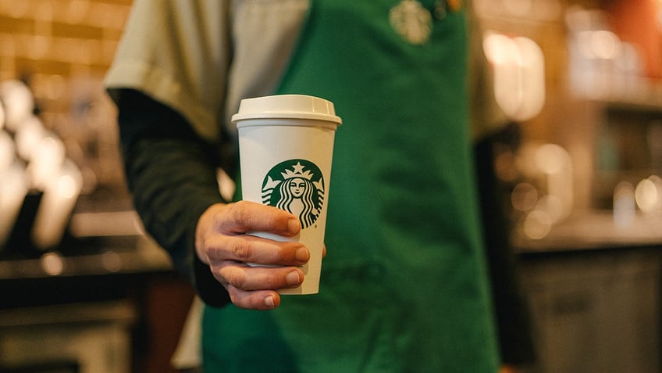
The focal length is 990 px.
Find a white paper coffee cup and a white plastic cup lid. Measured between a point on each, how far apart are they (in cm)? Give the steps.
White paper coffee cup: at (290, 166), depth: about 81.1 cm
White plastic cup lid: at (286, 108), depth: about 81.1 cm
Offset in the image plane: about 4.8 cm
Depth offset = 81.1 - 81.1 = 0.0 cm
Distance = sqrt(offset in the image plane^2 + depth offset^2) = sqrt(4.8^2 + 0.0^2) = 4.8 cm
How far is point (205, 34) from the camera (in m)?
1.096
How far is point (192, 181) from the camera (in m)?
0.996
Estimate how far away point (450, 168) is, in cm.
119.5
